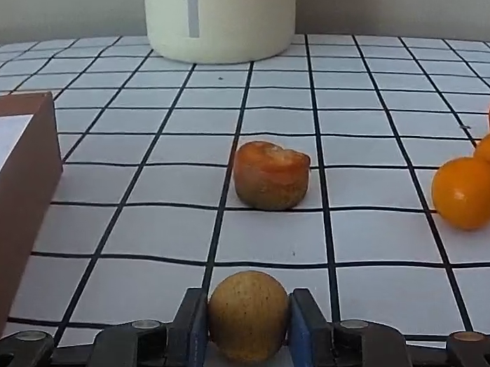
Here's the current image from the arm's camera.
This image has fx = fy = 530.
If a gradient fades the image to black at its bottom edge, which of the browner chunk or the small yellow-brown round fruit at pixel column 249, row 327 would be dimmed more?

the small yellow-brown round fruit

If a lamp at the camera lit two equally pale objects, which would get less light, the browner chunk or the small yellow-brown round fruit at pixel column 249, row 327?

the browner chunk

